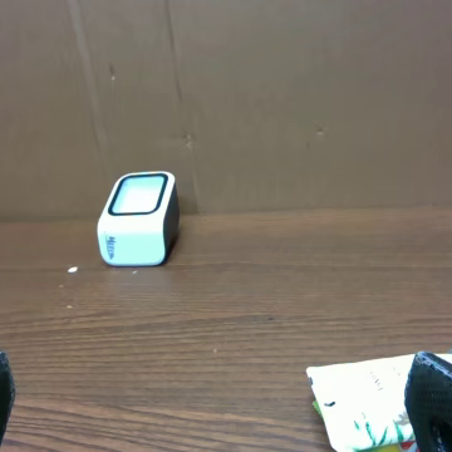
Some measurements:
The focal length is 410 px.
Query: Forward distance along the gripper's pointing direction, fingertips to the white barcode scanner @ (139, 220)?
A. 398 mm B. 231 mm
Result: A. 398 mm
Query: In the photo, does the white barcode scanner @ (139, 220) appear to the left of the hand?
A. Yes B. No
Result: A. Yes
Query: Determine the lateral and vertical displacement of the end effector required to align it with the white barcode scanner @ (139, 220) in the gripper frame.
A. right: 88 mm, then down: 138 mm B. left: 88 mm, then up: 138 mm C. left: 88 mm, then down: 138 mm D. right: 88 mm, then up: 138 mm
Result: C. left: 88 mm, then down: 138 mm
